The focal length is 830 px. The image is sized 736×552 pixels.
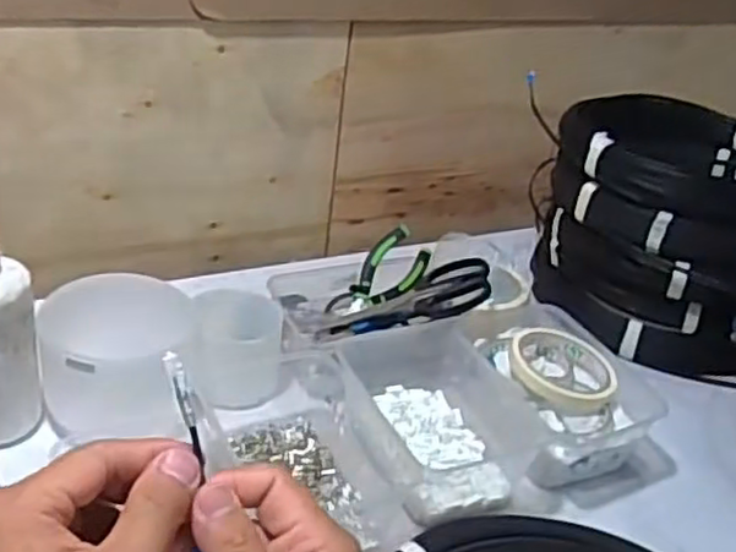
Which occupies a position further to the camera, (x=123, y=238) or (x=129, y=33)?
(x=123, y=238)

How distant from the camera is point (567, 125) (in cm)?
89.3

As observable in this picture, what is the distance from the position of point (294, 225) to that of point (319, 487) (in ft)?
1.666

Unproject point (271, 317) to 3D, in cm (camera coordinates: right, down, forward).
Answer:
(-8.7, 3.8, 74.9)

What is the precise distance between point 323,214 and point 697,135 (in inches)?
18.46

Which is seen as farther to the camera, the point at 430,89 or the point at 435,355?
the point at 430,89

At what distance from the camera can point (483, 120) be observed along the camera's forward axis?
1.133 m

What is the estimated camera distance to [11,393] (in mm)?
622

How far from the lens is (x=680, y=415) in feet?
2.525

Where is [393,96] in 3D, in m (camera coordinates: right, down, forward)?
(0.033, -0.229, 1.064)

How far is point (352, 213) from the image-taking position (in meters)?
1.125

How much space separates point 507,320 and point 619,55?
0.602 metres

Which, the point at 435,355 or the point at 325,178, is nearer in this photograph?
the point at 435,355

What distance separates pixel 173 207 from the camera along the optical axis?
3.277 ft

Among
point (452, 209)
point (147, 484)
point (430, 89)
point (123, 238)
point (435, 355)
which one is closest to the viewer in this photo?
point (147, 484)

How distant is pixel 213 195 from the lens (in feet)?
3.344

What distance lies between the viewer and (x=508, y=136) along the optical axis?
1.162 meters

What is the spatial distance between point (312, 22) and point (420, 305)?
397 mm

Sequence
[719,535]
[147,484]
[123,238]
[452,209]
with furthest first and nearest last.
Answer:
[452,209]
[123,238]
[719,535]
[147,484]

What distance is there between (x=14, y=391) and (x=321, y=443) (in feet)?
0.824

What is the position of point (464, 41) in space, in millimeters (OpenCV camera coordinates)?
(122, -298, 1061)

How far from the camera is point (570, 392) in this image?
27.35 inches

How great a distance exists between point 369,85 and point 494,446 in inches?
20.38
